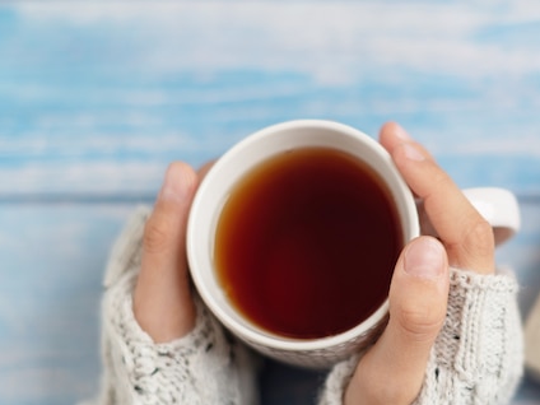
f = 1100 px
What would you say the width of the white mug is? Tell me briefly.
9.0 cm, roughly.
Where along the depth axis is the white mug, counting from the camera? Answer in a sentence.
It's 41.9 cm away.
